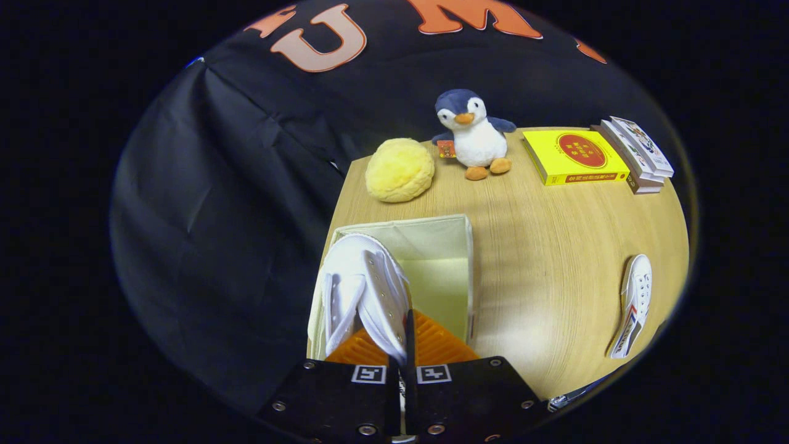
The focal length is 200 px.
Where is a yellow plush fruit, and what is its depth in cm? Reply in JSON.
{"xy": [401, 168], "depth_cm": 38.0}
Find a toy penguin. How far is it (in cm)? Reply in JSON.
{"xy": [475, 131], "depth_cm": 33.2}
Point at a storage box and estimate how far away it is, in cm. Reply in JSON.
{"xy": [428, 242], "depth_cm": 28.5}
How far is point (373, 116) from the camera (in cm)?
62.9
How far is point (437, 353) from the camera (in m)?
0.08
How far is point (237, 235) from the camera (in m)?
0.56
